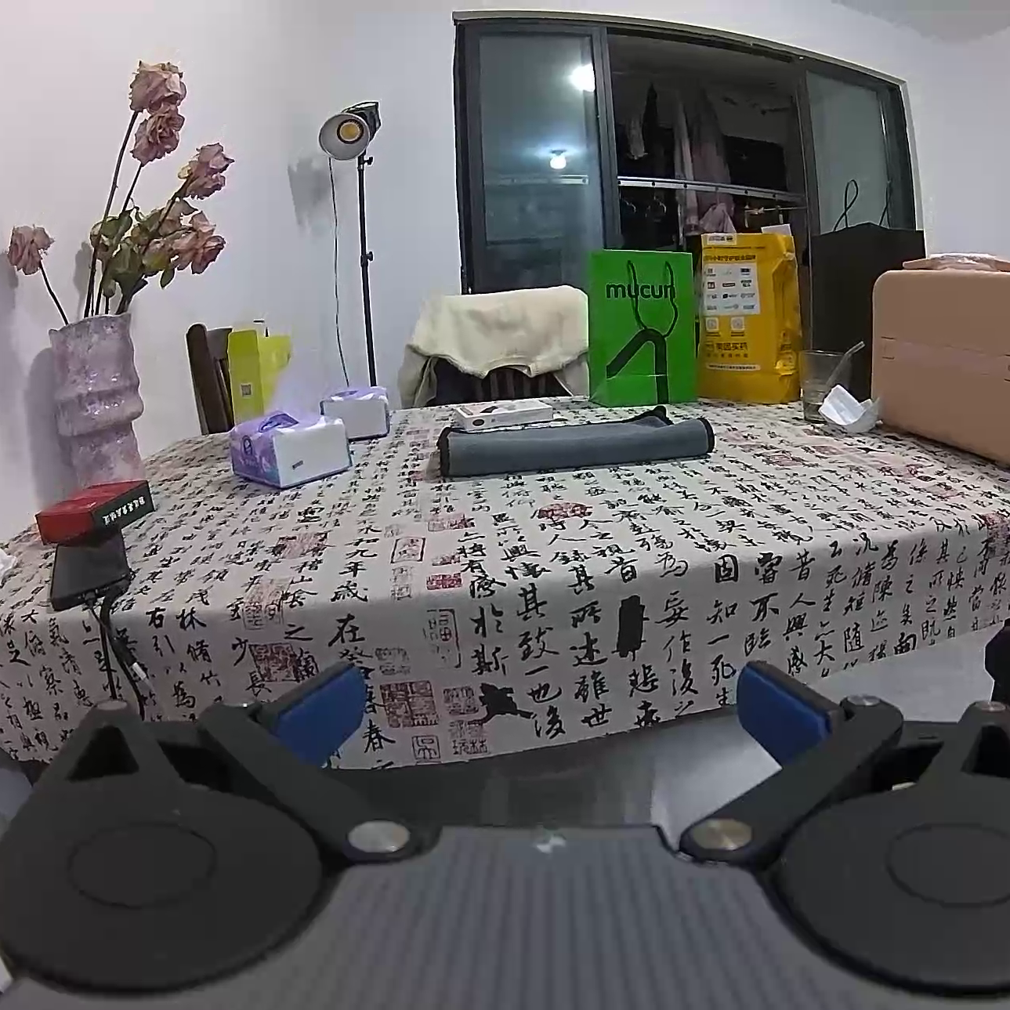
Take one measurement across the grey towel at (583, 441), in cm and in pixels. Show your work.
Physical size ~ 29.2 cm
Edges: (439, 455), (712, 429)
Size in the image = sqrt((712 - 439)**2 + (455 - 429)**2) = 274 px
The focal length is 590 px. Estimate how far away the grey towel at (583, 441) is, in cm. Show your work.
Distance from the camera = focal length * physical size / size in the image = 590 * 29.2 / 274 = 62.9 cm
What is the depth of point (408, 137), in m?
1.90
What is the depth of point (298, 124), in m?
1.63
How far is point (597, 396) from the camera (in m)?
1.01
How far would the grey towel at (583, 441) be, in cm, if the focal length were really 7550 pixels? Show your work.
Distance from the camera = focal length * physical size / size in the image = 7550 * 29.2 / 274 = 804.6 cm
